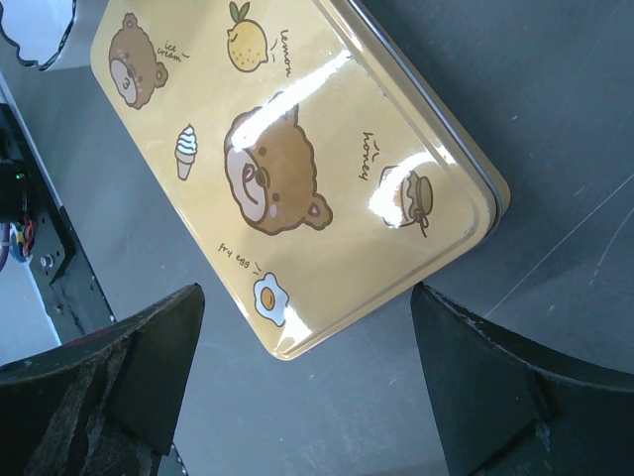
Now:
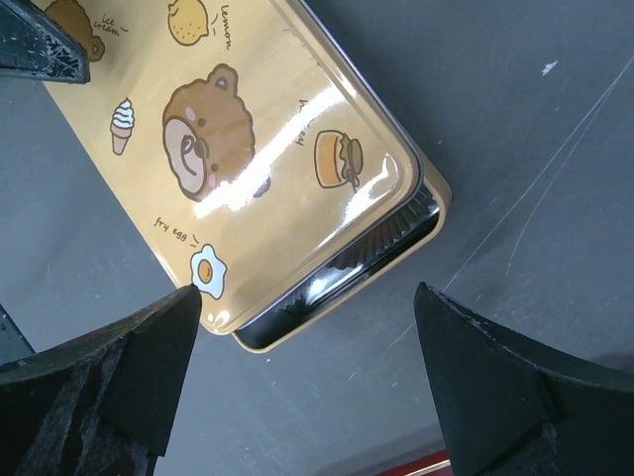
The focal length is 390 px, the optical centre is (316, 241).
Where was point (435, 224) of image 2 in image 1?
moved
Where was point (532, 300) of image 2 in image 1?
[626, 321]
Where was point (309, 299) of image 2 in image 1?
moved
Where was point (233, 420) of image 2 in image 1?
[270, 408]
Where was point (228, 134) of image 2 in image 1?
moved
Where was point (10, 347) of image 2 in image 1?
[95, 306]
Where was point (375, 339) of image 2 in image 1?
hidden
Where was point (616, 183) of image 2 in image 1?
out of view
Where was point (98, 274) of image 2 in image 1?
[165, 246]
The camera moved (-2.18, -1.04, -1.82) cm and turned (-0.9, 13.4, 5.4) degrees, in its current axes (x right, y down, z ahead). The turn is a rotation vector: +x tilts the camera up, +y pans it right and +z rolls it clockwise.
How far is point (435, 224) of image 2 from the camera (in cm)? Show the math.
In image 1: it moved, so can't triangulate
Depth by eye ~ 14.7 cm
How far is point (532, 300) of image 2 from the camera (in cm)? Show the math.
In image 1: (626, 321)
Lens distortion: small
Without the rotation = (626, 321) rotated by (0.9, -13.4, -5.4) degrees = (503, 283)
Parallax in x = 503 - 532 = -29 px
Pixels from centre = 503 - 316 = 187 px
Depth = (focal length * move right - pixels from centre * move ahead) / parallax = (390 * (-2.18) - 187 * (-1.82)) / (-29) = (-850.2 - (-340.34)) / (-29) = -509.86 / (-29) = 17.6 cm
